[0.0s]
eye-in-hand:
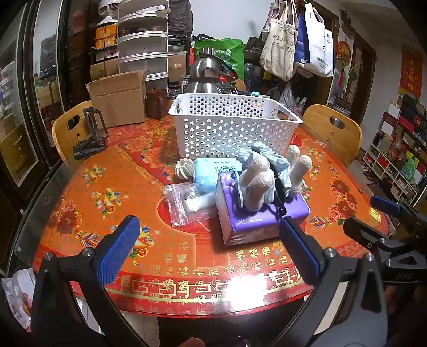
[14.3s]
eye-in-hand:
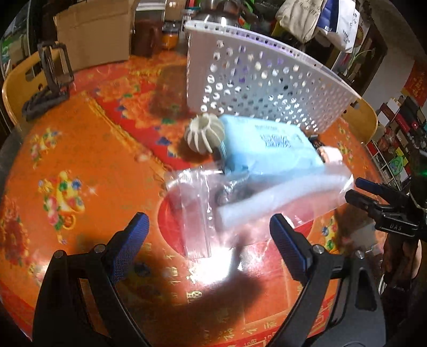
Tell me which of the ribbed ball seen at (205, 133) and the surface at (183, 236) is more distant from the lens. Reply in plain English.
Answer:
Comparing how far the ribbed ball seen at (205, 133) and the surface at (183, 236) are from the camera, the farther is the ribbed ball seen at (205, 133).
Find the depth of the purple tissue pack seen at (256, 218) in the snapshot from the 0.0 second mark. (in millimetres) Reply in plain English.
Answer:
The depth of the purple tissue pack seen at (256, 218) in the snapshot from the 0.0 second mark is 190 mm.
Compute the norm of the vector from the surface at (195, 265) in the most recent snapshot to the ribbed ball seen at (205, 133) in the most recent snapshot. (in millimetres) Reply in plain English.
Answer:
Straight-line distance, the surface at (195, 265) in the most recent snapshot to the ribbed ball seen at (205, 133) in the most recent snapshot: 123 mm.
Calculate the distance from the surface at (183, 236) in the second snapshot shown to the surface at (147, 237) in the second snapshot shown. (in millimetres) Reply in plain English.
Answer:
The direct distance between the surface at (183, 236) in the second snapshot shown and the surface at (147, 237) in the second snapshot shown works out to 32 mm.
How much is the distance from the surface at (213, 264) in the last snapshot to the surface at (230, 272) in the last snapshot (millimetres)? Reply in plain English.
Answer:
The distance from the surface at (213, 264) in the last snapshot to the surface at (230, 272) in the last snapshot is 17 mm.
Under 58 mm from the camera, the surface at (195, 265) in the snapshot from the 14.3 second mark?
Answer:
No
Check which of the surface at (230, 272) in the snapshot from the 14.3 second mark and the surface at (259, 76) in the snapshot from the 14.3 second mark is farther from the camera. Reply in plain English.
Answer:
Comparing the surface at (259, 76) in the snapshot from the 14.3 second mark and the surface at (230, 272) in the snapshot from the 14.3 second mark, the more distant object is the surface at (259, 76) in the snapshot from the 14.3 second mark.
